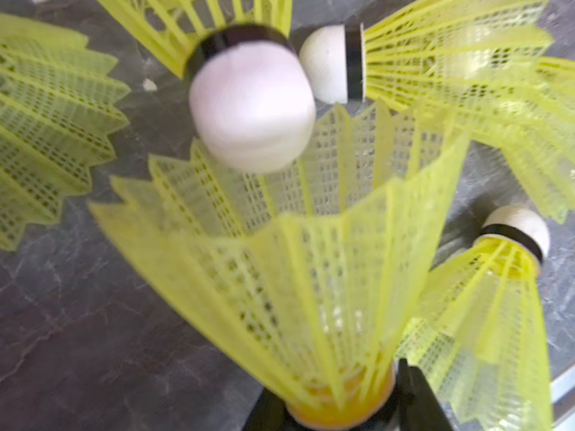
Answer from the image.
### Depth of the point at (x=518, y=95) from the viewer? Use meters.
Close to 0.105 m.

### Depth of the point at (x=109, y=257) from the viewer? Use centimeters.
About 13.8 cm.

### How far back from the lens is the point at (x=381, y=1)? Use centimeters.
I'd estimate 14.9 cm.

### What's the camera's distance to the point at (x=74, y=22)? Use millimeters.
134 mm, roughly.

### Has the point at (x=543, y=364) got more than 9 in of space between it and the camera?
No.

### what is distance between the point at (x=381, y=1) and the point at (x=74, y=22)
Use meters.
roughly 0.117 m

